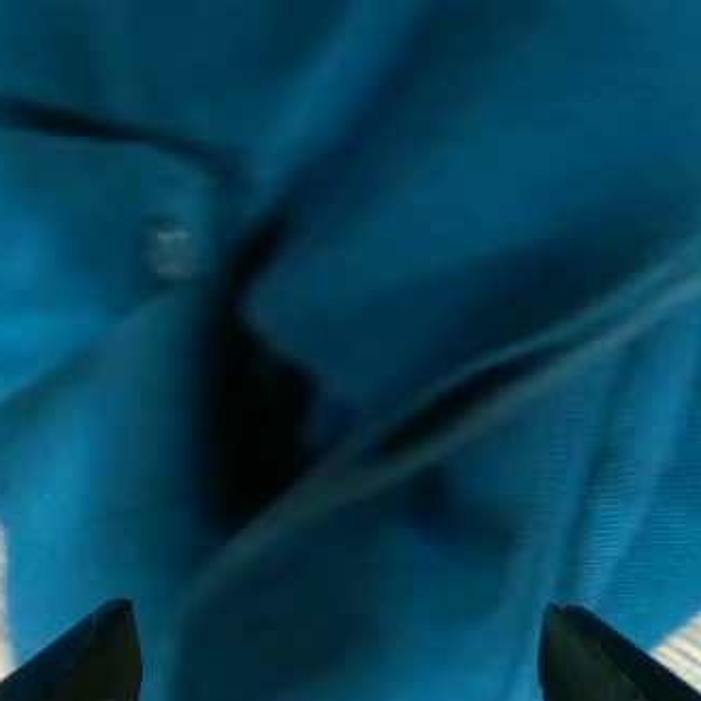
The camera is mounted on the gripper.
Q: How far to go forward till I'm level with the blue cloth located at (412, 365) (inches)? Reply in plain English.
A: Along where the gripper points, the separation between its tips and the blue cloth located at (412, 365) is 1.7in.
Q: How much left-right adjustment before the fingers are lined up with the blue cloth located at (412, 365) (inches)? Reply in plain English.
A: I need to move sideways to line up with the blue cloth located at (412, 365), and the move is 0.4in right.
